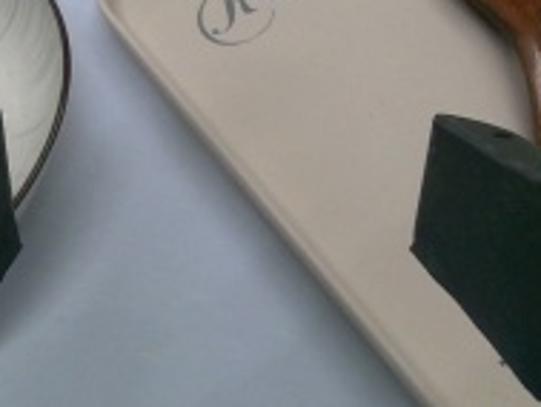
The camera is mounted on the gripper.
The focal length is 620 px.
Between the point at (218,182) and the point at (479,236), the lens is nearest to the point at (479,236).
Between the point at (367,265) and the point at (107,64), the lens is nearest to the point at (367,265).
Between the point at (236,351) and the point at (496,12), the lens is nearest to the point at (236,351).
